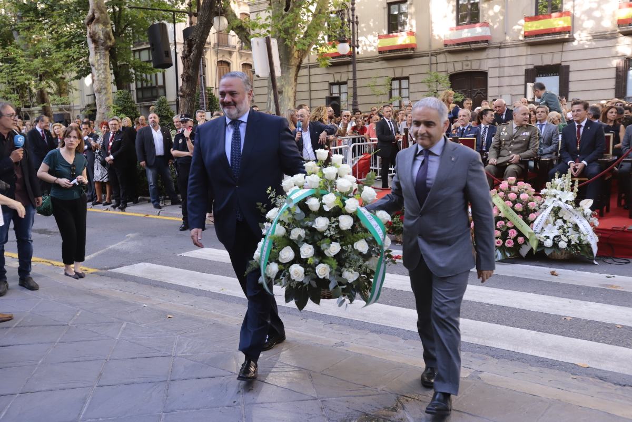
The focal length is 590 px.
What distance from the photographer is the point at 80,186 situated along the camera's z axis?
7.65 meters

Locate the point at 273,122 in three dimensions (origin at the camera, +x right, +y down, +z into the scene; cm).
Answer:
(-31, -64, 432)

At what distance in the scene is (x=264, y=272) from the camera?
3.75m

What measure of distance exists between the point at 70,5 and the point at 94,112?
11204 millimetres

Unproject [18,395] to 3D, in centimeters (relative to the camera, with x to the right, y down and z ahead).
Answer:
(-202, 125, 400)

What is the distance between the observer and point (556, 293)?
6645 millimetres

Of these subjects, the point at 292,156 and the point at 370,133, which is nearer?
the point at 292,156

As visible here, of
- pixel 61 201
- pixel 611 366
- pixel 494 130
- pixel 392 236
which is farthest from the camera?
pixel 494 130

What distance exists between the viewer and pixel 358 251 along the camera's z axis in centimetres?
369

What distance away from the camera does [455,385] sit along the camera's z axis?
141 inches

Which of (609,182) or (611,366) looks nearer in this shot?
(611,366)

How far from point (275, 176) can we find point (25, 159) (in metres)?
4.45

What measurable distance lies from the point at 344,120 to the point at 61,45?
931 inches

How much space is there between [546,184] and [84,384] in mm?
6694

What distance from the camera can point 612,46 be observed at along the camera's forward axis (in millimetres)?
24438

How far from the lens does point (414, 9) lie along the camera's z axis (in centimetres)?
2961

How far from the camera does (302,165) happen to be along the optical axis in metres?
4.32

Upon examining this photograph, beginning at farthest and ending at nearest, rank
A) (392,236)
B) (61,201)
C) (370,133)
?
(370,133), (392,236), (61,201)

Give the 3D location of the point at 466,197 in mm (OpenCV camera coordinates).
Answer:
(946, -85, 3723)

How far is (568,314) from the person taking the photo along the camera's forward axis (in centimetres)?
588

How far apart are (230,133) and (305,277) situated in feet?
4.25

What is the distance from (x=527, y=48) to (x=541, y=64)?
97cm

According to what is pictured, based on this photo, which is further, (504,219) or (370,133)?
(370,133)
